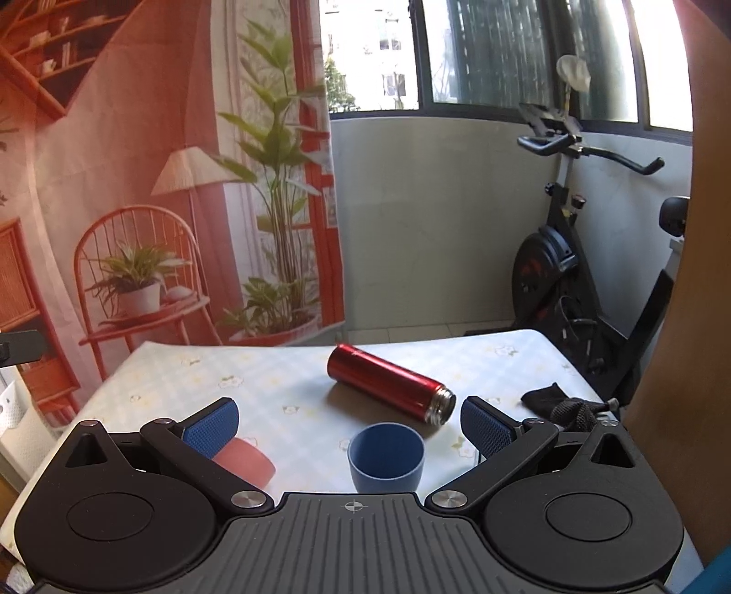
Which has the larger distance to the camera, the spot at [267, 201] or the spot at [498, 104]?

The spot at [498, 104] is further away.

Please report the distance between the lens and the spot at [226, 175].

It's about 35.6 in away.

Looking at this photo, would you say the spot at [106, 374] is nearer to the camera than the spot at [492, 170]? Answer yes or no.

Yes.

